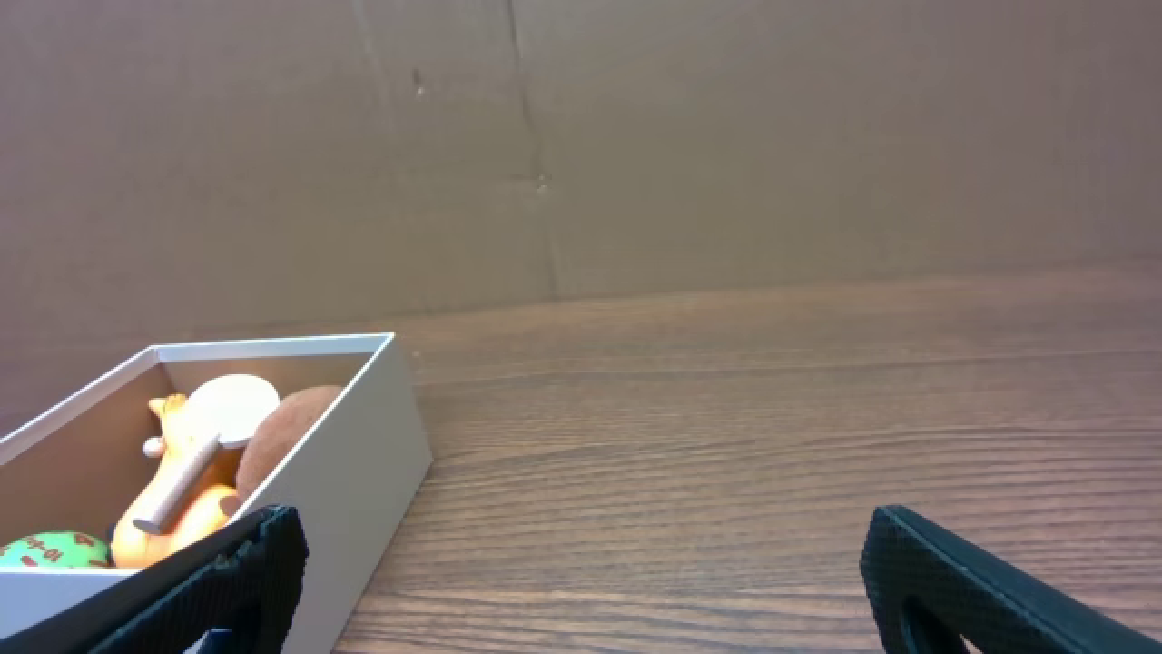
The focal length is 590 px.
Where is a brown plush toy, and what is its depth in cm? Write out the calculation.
Pixel: (287, 424)
Opposite edges: (236, 480), (320, 387)
Size in pixels = √((320 − 236)² + (480 − 387)²) = 125 px
Actual size ≈ 6.6 cm
Distance from the camera = focal length × actual size ÷ size in pixels = 590 × 6.6 ÷ 125 = 31.2 cm
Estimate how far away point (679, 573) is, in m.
0.307
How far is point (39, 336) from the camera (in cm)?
73.6
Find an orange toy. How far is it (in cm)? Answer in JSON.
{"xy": [147, 542], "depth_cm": 30.5}
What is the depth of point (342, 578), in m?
0.304
